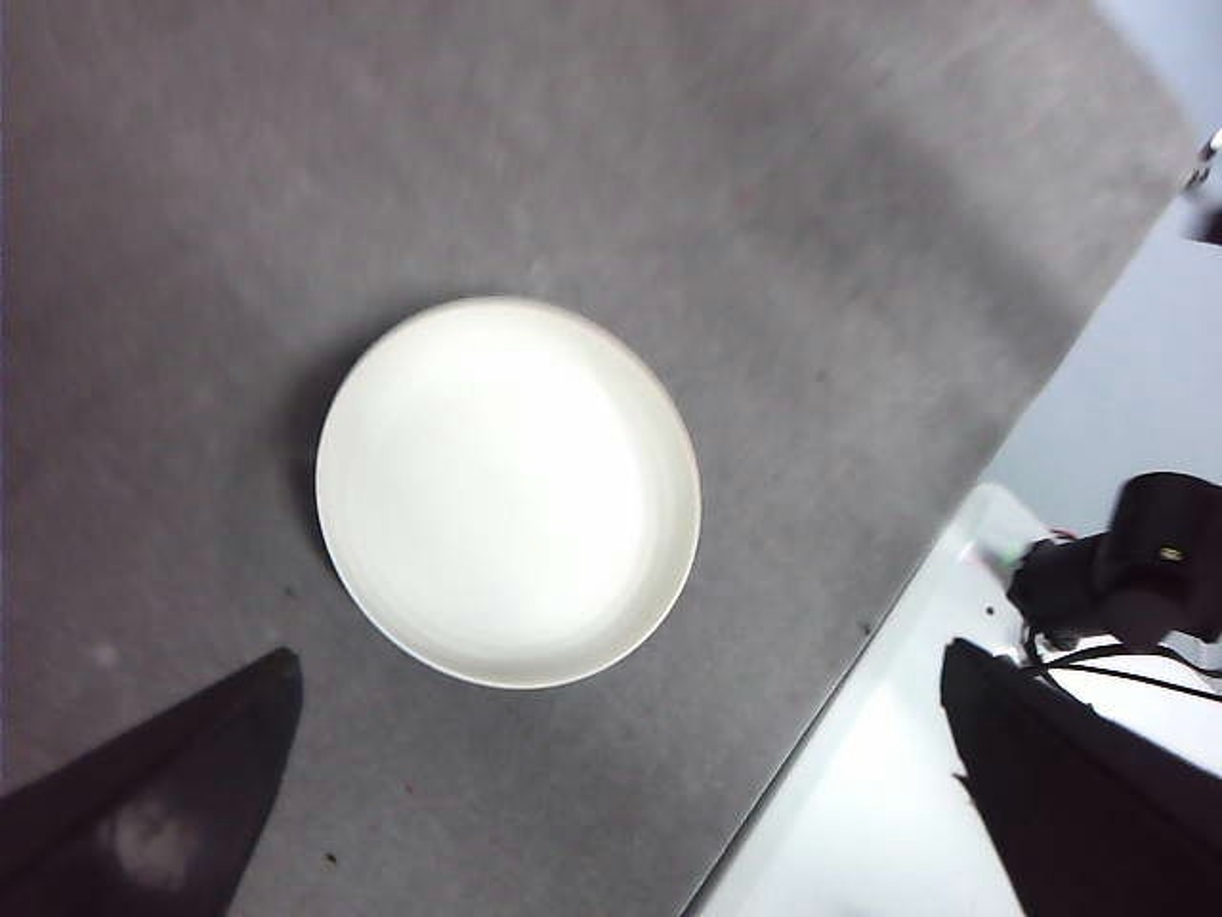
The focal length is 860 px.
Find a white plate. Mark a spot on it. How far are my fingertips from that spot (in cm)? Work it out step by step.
Where the fingertips would meet: pixel (632, 668), depth ≈ 12.3 cm
White plate: pixel (506, 486), depth ≈ 46.9 cm
Ahead = object depth − fingertip depth = 46.9 − 12.3 = 34.6 cm
Right of the fingertips ≈ -6.5 cm
Down from the fingertips ≈ -1.5 cm
Distance = √(ahead² + right² + down²) = √(34.6² + (-6.5)² + (-1.5)²) = 35.2 cm
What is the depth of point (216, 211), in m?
0.46
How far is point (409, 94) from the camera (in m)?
0.52
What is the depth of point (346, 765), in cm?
41.2
